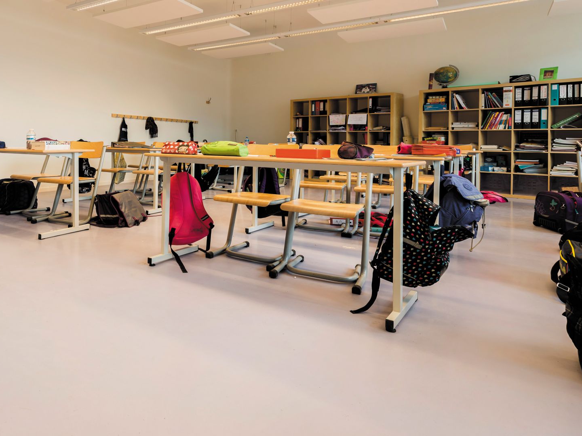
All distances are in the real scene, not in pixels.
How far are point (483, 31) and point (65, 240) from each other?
7061mm

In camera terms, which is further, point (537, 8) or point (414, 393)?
point (537, 8)

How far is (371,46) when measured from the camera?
329 inches

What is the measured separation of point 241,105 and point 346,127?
298 cm

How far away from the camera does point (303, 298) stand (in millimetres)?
2249

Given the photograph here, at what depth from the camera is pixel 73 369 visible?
1449 millimetres

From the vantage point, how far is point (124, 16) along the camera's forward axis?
564 cm

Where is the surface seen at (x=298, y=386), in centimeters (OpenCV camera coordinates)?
(2, 54, 141)

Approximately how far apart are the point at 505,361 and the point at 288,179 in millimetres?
7658

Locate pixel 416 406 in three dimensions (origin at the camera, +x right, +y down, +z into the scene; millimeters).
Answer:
(371, 559, 1319)

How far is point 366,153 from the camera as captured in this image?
230cm

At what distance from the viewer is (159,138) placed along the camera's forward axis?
28.2ft

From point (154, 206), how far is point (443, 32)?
5795 mm

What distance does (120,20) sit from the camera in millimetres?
5816

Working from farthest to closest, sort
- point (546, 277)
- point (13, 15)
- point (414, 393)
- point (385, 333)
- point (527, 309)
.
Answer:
point (13, 15) > point (546, 277) > point (527, 309) > point (385, 333) > point (414, 393)

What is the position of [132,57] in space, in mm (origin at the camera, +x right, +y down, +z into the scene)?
(-2898, -2930, 7854)

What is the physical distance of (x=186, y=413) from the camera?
1.24 metres

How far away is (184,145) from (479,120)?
224 inches

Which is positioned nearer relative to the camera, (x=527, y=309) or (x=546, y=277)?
(x=527, y=309)

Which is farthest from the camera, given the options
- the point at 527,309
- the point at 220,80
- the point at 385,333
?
the point at 220,80

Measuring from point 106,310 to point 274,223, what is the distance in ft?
8.10

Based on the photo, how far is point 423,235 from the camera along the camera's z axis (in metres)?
1.93
